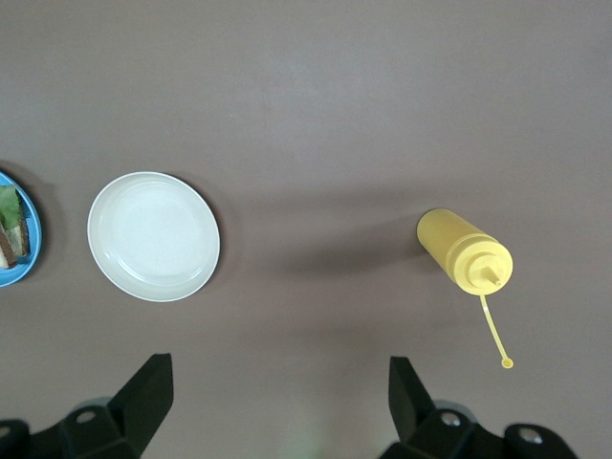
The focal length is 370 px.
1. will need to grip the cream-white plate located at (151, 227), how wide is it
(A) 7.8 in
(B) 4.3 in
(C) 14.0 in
A
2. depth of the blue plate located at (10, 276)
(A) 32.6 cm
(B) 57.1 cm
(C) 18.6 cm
B
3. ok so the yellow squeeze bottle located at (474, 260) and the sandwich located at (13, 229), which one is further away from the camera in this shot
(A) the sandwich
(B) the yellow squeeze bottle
A
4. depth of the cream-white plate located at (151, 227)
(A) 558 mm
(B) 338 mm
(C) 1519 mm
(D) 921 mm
A
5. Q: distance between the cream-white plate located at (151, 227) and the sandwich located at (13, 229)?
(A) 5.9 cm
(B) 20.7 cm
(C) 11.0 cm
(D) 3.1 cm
B
